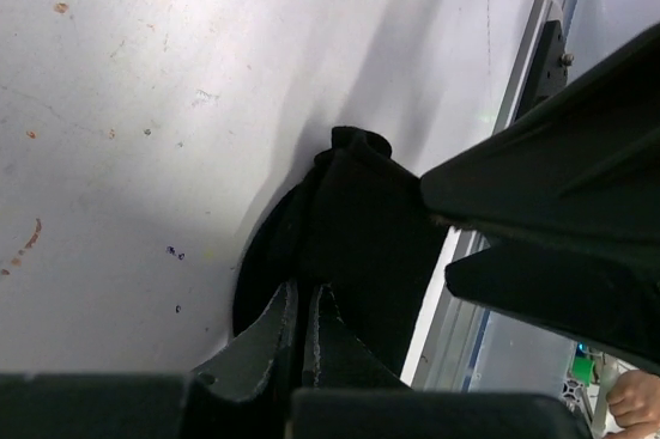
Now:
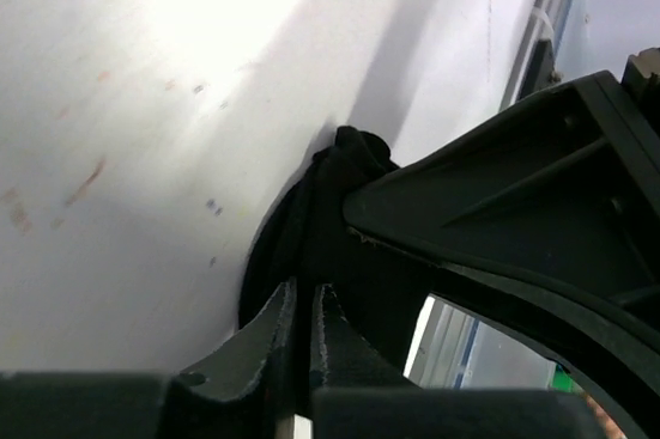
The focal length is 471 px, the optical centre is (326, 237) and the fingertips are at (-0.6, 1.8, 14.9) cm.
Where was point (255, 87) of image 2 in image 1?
[216, 119]
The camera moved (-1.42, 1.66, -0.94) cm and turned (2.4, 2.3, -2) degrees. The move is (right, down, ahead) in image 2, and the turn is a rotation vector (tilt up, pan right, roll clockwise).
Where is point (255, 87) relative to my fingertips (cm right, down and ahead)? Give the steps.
Match in image 1: (216, 119)
Lens distortion: small
Corrected for the turn = (216, 119) rotated by (-2.4, -2.3, 2) degrees = (201, 135)
Parallax in x = 201 - 255 = -54 px
Pixels from centre = 201 - 326 = -125 px
Depth = (focal length * move right - pixels from centre * move ahead) / parallax = (471 * (-1.42) - (-125) * (-0.94)) / (-54) = (-668.82 - 117.5) / (-54) = -786.32 / (-54) = 14.6 cm
Right of the camera = (x - centre x) * depth / focal length = (255 - 326) * 14.6 / 471 = -2.2 cm
Down from the camera = (y - centre y) * depth / focal length = (87 - 237) * 14.6 / 471 = -4.6 cm
Offset = (right, down, depth) - fingertips = (-2.2, -4.6, 14.6) - (-0.6, 1.8, 14.9) = (-1.6, -6.4, -0.3) cm
Would the fingertips close on that exact spot? no
